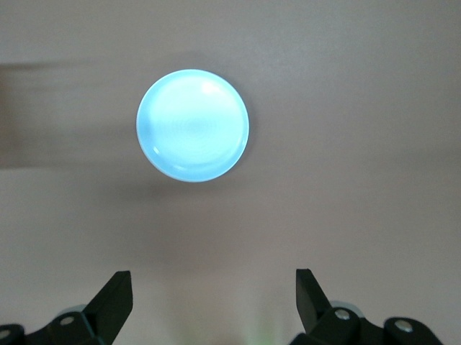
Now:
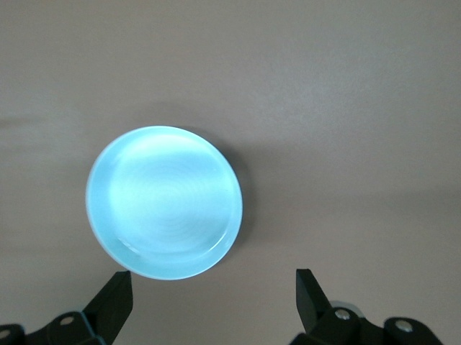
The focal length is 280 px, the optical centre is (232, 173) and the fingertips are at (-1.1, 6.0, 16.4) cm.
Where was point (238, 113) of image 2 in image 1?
[249, 64]
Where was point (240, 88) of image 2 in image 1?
[251, 44]
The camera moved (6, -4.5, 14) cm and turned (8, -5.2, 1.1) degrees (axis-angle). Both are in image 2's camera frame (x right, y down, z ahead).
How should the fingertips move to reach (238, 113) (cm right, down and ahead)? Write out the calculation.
Match in image 1: (249, 64)
Lens distortion: small
With the camera's turn undone = (249, 64) rotated by (-8, 5.2, -1.1) degrees = (272, 106)
Parallax in x = 272 - 238 = 34 px
Pixels from centre = 272 - 232 = 40 px
Depth = (focal length · move right - pixels from centre · move ahead) / parallax = (280 · 6 - 40 · 14) / 34 = (1680 - 560) / 34 = 1120 / 34 = 32.9 cm
Right of the camera = (x - centre x) · depth / focal length = (238 - 232) · 32.9 / 280 = 0.7 cm
Down from the camera = (y - centre y) · depth / focal length = (113 - 173) · 32.9 / 280 = -7.0 cm
Offset = (right, down, depth) - fingertips = (0.7, -7.0, 32.9) - (-1.1, 6.0, 16.4) = (1.8, -13.0, 16.5) cm
Would closing now pinch that exact spot? no
